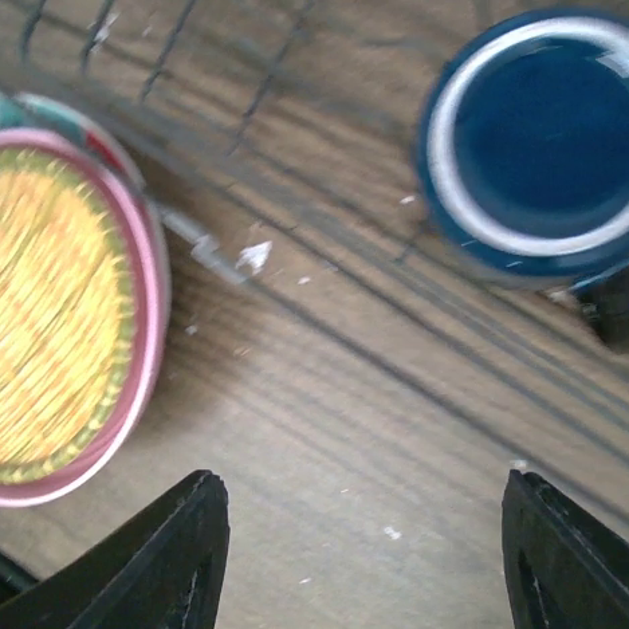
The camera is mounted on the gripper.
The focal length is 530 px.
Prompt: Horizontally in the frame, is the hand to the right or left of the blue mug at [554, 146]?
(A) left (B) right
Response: A

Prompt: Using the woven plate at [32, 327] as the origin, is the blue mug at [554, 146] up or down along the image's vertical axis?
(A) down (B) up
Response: B

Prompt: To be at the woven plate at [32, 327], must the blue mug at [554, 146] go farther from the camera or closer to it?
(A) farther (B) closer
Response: A

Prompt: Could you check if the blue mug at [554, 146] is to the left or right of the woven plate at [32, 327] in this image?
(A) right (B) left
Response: A

